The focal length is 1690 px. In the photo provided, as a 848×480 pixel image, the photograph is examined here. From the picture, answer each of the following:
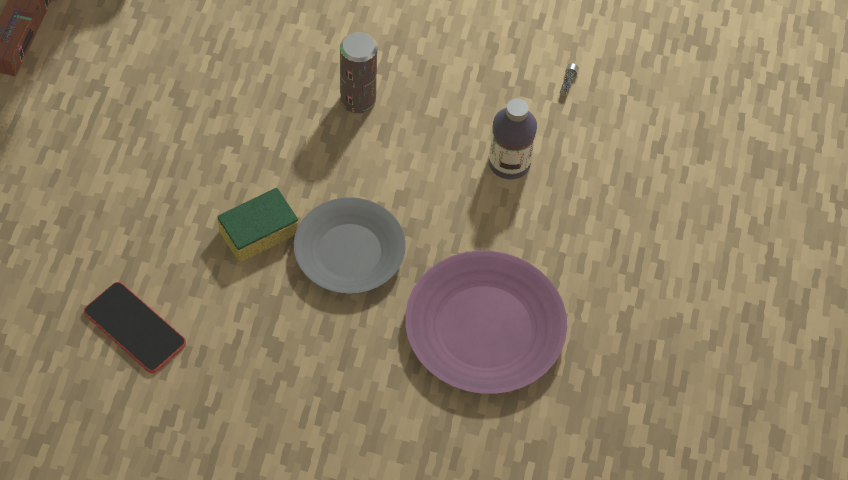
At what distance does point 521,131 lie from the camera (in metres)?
2.36

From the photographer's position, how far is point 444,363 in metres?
2.27

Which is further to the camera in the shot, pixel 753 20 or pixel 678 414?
pixel 753 20

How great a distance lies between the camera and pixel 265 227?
233.9 cm

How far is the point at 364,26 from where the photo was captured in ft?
8.46

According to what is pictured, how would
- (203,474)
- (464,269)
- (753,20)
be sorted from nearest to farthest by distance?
(203,474)
(464,269)
(753,20)

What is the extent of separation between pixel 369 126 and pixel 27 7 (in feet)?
1.79

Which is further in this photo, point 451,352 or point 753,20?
point 753,20

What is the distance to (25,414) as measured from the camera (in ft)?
7.30

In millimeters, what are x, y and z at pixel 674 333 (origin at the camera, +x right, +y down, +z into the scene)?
(345, 129, 2325)

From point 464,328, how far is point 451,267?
0.09 meters

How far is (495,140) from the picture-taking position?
7.827ft

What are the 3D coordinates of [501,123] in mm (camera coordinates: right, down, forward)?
(109, -163, 2364)

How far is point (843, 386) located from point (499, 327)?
1.554 feet

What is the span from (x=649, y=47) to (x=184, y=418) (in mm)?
917

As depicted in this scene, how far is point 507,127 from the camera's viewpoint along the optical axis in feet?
7.74

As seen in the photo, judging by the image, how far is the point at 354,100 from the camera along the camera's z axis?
2.46m
